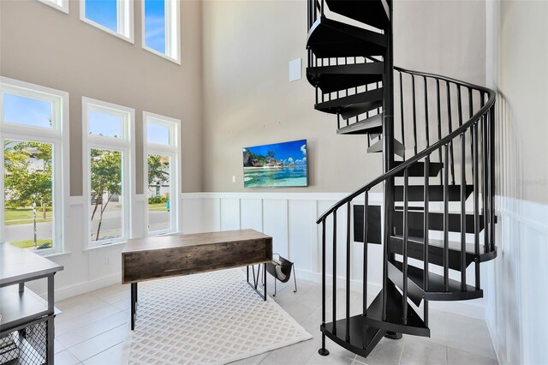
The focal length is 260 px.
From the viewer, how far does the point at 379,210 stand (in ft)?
10.4

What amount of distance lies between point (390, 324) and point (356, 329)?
46 centimetres

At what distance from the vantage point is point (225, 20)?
191 inches

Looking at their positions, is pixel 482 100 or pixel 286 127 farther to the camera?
pixel 286 127

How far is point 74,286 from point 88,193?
118 cm

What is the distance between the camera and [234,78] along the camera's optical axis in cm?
470

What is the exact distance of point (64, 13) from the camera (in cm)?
334

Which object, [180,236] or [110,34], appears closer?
[180,236]

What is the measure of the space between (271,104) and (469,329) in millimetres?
3609

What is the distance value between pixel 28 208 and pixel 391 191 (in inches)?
157

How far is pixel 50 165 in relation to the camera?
129 inches

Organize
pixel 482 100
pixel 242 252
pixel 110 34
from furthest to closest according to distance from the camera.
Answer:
pixel 110 34
pixel 242 252
pixel 482 100

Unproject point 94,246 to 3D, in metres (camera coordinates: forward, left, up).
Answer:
(3.62, 2.46, -0.88)

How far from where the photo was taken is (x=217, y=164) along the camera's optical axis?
196 inches

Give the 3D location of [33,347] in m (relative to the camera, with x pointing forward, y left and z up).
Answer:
(1.64, 1.49, -1.02)

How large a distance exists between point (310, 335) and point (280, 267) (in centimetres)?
87

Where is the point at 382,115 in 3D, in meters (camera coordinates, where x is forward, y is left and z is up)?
(2.22, -0.91, 0.57)

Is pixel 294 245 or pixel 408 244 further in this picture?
pixel 294 245

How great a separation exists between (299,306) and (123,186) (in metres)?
3.10

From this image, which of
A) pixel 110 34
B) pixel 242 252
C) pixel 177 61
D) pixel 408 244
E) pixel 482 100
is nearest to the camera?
pixel 408 244

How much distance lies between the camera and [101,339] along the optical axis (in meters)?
2.28

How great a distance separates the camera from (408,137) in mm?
2996

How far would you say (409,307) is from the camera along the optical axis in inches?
76.4
